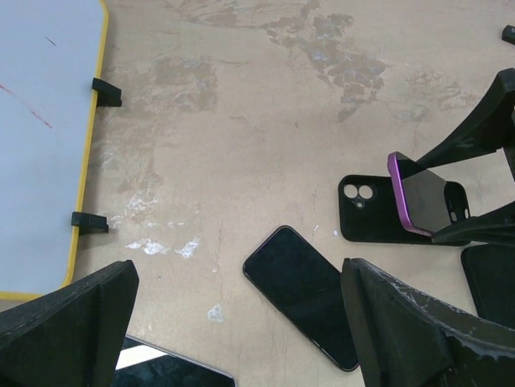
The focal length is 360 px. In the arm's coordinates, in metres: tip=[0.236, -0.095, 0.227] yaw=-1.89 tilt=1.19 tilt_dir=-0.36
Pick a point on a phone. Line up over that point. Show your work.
Phone: pixel (422, 198)
Where the gripper would land: (226, 308)
Offset right in the picture ~ 0.171 m
Offset up in the picture ~ 0.090 m
Picture right, in the arm's axes = (cos(yaw), sin(yaw)) = (cos(-1.89), sin(-1.89)) = (-0.314, -0.949)
Picture up, in the arm's axes = (-sin(yaw), cos(yaw)) = (0.949, -0.314)
Move = offset right * picture right + offset up * picture up = 0.171 * (-0.314, -0.949) + 0.090 * (0.949, -0.314) = (0.032, -0.191) m
Target = tip + move = (0.236, -0.095) + (0.032, -0.191) = (0.268, -0.286) m
Distance to move = sqrt(0.032**2 + (-0.191)**2) = 0.194 m
Lined up before the move (within 0.02 m)? 0.194 >= 0.02, so no
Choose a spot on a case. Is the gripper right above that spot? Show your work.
Case: pixel (365, 211)
Where the gripper would land: (226, 308)
Offset right in the picture ~ 0.150 m
Offset up in the picture ~ 0.104 m
Picture right, in the arm's axes = (cos(yaw), sin(yaw)) = (cos(-1.89), sin(-1.89)) = (-0.314, -0.949)
Picture up, in the arm's axes = (-sin(yaw), cos(yaw)) = (0.949, -0.314)
Move = offset right * picture right + offset up * picture up = 0.150 * (-0.314, -0.949) + 0.104 * (0.949, -0.314) = (0.052, -0.175) m
Target = tip + move = (0.236, -0.095) + (0.052, -0.175) = (0.288, -0.270) m
Distance to move = sqrt(0.052**2 + (-0.175)**2) = 0.183 m
Lined up (within 0.02 m)? 0.183 >= 0.02, so no
